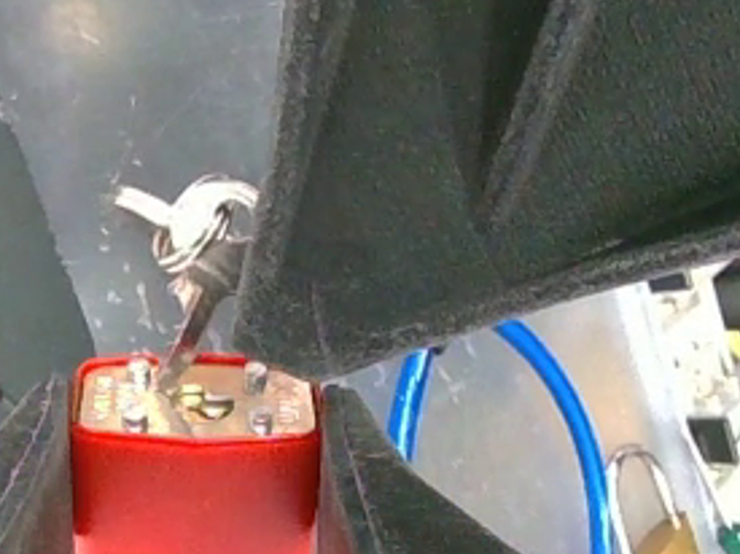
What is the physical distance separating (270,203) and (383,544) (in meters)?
0.04

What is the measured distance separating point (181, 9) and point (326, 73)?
1.070 ft

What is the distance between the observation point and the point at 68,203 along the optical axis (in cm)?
36.1

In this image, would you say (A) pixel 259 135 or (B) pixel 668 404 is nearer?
(A) pixel 259 135

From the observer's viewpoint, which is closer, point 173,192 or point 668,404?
point 173,192

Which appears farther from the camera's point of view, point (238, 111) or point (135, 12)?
point (238, 111)

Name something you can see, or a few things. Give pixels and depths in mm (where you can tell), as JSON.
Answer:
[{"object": "small ring", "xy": [195, 205]}, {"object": "key", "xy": [189, 318]}, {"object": "small red block", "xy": [195, 536], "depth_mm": 137}]

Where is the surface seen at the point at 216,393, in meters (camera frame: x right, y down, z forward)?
(-0.020, 0.015, 0.137)

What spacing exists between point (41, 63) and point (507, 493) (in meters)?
0.31

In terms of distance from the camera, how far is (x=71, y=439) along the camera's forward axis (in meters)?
0.13

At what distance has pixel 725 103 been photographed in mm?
95

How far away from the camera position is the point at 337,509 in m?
0.10

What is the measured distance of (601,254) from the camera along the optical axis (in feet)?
0.34

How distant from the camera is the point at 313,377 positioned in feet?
0.41

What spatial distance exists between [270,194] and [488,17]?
3.0 centimetres

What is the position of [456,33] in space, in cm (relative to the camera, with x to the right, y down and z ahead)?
(0.8, -2.2, 9.9)

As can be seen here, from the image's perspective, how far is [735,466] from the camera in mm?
686

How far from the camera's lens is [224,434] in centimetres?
13.1
